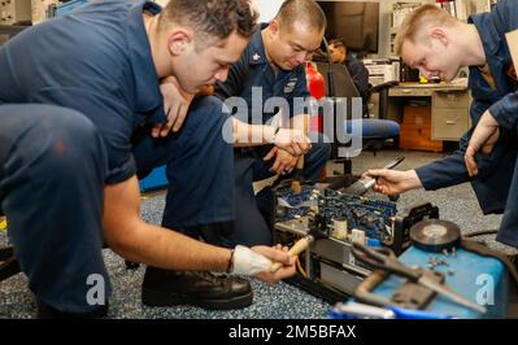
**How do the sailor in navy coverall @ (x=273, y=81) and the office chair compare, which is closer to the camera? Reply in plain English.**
The sailor in navy coverall.

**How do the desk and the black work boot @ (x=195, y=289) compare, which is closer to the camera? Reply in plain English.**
The black work boot.

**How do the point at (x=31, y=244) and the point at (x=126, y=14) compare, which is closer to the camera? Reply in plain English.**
The point at (x=31, y=244).

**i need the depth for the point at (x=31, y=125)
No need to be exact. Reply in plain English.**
It's 1.4 m away.

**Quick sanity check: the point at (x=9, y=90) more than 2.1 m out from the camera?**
No.

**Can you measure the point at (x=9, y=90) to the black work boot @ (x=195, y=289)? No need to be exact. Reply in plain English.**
Around 0.8 m.

